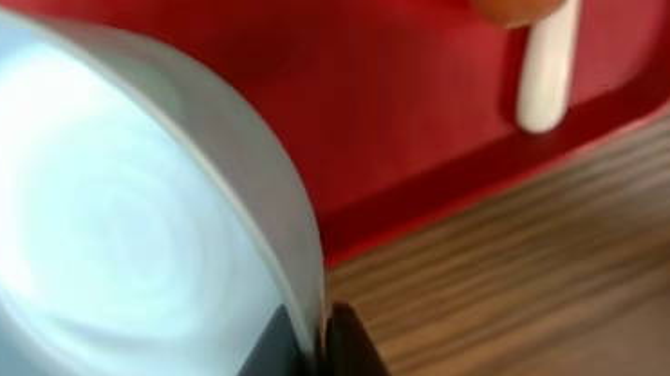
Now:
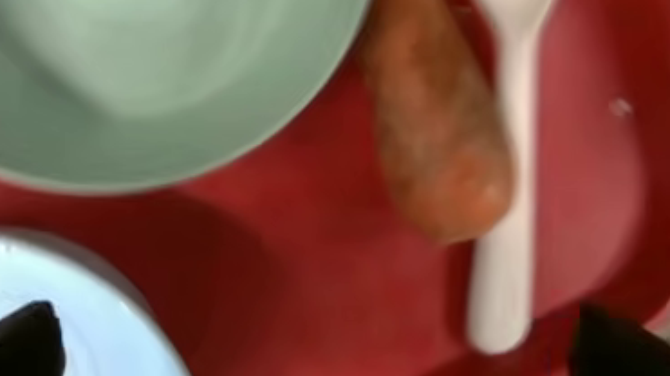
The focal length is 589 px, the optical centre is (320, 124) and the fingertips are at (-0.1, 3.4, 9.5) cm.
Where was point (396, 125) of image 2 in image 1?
out of view
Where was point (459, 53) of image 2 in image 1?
out of view
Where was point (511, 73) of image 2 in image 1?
out of view
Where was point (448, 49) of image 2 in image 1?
out of view
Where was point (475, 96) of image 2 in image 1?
out of view
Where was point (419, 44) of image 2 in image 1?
out of view
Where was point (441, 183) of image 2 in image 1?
out of view
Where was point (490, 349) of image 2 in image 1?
[533, 127]
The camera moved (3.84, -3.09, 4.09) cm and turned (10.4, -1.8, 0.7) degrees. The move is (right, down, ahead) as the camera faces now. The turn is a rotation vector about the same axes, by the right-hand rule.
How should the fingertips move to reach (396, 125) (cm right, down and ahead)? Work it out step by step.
Match in image 1: out of view, so can't triangulate
Depth by eye ~ 15.5 cm
Right of the camera = (x - centre x) * depth / focal length = (396 - 320) * 15.5 / 589 = 2.0 cm
Down from the camera = (y - centre y) * depth / focal length = (125 - 124) * 15.5 / 589 = 0.0 cm
From the fingertips = (right, down, depth) - fingertips = (2.0, 0.0, 15.5) - (-0.1, 3.4, 9.5) = (2.1, -3.4, 6.0) cm
Is that point where the fingertips would close? no
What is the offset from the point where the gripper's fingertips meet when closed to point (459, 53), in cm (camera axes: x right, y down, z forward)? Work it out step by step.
Match in image 1: out of view, so can't triangulate
Depth by eye ~ 15.5 cm
Right of the camera = (x - centre x) * depth / focal length = (459 - 320) * 15.5 / 589 = 3.7 cm
Down from the camera = (y - centre y) * depth / focal length = (53 - 124) * 15.5 / 589 = -1.9 cm
From the fingertips = (right, down, depth) - fingertips = (3.7, -1.9, 15.5) - (-0.1, 3.4, 9.5) = (3.8, -5.3, 6.0) cm
Is that point where the fingertips would close? no
